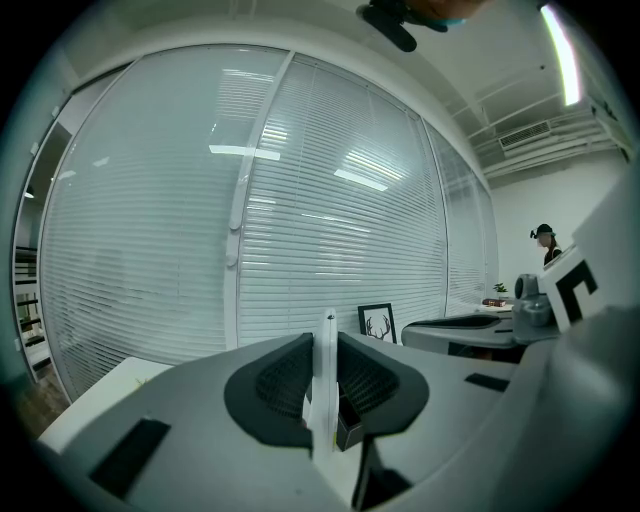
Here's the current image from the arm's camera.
1. distance from camera to the spot at pixel 410,221? [m]
About 0.669 meters from the camera.
2. Which has the larger depth value, the spot at pixel 266,148 or the spot at pixel 323,369?
The spot at pixel 266,148 is farther.
3. Which has the lower depth value, the spot at pixel 248,195 or the spot at pixel 455,305?
The spot at pixel 248,195 is nearer the lens.
4. quick check: the spot at pixel 457,278 or the spot at pixel 387,168 closer to cam?
Closer: the spot at pixel 387,168
5. The spot at pixel 387,168 is how far from the spot at pixel 455,305? [m]
approx 1.002 meters
